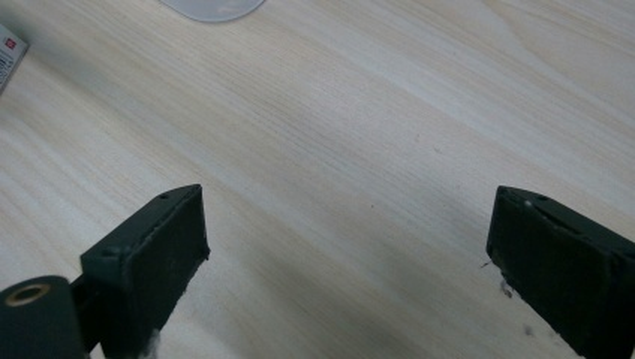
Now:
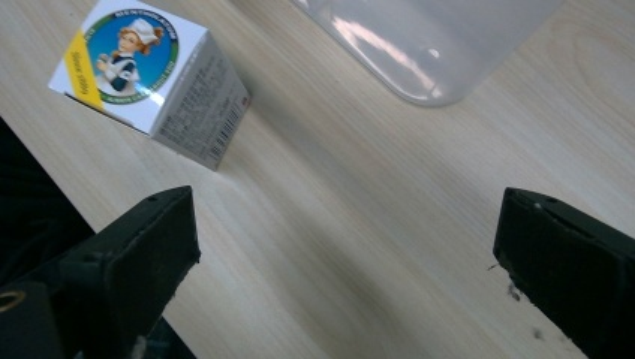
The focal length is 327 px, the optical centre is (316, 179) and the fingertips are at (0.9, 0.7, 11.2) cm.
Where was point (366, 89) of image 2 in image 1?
[155, 18]
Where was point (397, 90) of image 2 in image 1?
[187, 13]
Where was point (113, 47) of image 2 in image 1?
out of view
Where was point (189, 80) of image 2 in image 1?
out of view
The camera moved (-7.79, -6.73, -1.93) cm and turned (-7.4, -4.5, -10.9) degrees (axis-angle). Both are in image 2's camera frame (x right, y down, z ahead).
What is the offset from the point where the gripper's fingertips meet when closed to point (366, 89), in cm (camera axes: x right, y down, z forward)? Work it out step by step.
Same point in image 1: (155, 18)
Lens distortion: small
With the camera's turn undone = (155, 18) rotated by (7.4, 4.5, 10.9) degrees = (213, -59)
Parallax in x = 213 − 366 = -153 px
Pixels from centre = 213 − 316 = -103 px
Depth = (focal length × move right − pixels from centre × move ahead) ÷ parallax = (327 × (-7.79) − (-103) × (-1.93)) ÷ (-153) = (-2547.33 − 198.79) ÷ (-153) = -2746.12 ÷ (-153) = 17.9 cm
Right of the camera = (x − centre x) × depth ÷ focal length = (366 − 316) × 17.9 ÷ 327 = 2.7 cm
Down from the camera = (y − centre y) × depth ÷ focal length = (89 − 179) × 17.9 ÷ 327 = -4.9 cm
Offset = (right, down, depth) − fingertips = (2.7, -4.9, 17.9) − (0.9, 0.7, 11.2) = (1.8, -5.6, 6.7) cm
Between the fingers? no
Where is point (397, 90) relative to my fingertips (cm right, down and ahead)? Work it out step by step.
Same point in image 1: (187, 13)
Lens distortion: small
With the camera's turn undone = (187, 13) rotated by (7.4, 4.5, 10.9) degrees = (246, -60)
Parallax in x = 246 − 397 = -151 px
Pixels from centre = 246 − 316 = -70 px
Depth = (focal length × move right − pixels from centre × move ahead) ÷ parallax = (327 × (-7.79) − (-70) × (-1.93)) ÷ (-151) = (-2547.33 − 135.1) ÷ (-151) = -2682.43 ÷ (-151) = 17.8 cm
Right of the camera = (x − centre x) × depth ÷ focal length = (397 − 316) × 17.8 ÷ 327 = 4.4 cm
Down from the camera = (y − centre y) × depth ÷ focal length = (90 − 179) × 17.8 ÷ 327 = -4.8 cm
Offset = (right, down, depth) − fingertips = (4.4, -4.8, 17.8) − (0.9, 0.7, 11.2) = (3.5, -5.5, 6.6) cm
Between the fingers? no
